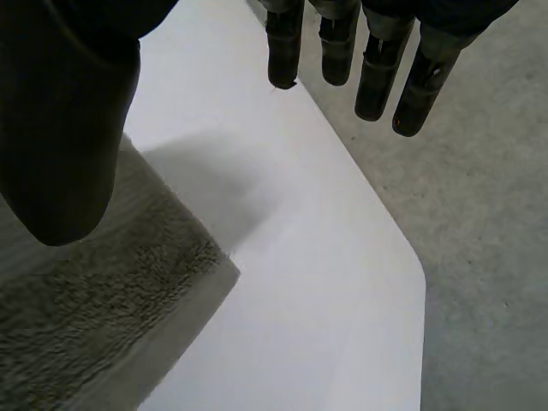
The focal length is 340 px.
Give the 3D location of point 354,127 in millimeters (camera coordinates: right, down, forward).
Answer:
(133, -120, 535)

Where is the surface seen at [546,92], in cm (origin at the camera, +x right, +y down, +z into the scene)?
(34.8, -13.9, 42.2)

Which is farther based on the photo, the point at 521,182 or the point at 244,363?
the point at 521,182

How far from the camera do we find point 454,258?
0.547m

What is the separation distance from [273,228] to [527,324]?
20.03 inches

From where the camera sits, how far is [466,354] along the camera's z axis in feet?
1.970

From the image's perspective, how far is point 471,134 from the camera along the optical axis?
472mm

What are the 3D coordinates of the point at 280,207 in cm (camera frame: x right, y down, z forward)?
(0.9, 0.5, 31.3)

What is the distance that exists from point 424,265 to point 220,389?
48.4 centimetres

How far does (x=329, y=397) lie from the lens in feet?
0.810

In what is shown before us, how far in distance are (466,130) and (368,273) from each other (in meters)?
0.260

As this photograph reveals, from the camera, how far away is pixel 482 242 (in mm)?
520

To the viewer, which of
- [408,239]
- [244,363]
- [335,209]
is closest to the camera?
[244,363]

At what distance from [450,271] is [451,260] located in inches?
0.77

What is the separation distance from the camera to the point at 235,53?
40.9 cm

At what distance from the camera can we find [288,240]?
0.974 ft

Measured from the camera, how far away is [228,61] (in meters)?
0.385

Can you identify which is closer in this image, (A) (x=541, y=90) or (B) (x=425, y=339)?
(A) (x=541, y=90)

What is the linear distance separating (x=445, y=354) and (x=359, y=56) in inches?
21.55

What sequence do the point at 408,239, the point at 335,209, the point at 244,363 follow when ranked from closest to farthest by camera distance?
the point at 244,363, the point at 335,209, the point at 408,239

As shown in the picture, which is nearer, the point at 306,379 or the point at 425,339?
the point at 306,379

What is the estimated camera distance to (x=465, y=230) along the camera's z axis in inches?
20.62

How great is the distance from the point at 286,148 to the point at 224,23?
7.42 inches
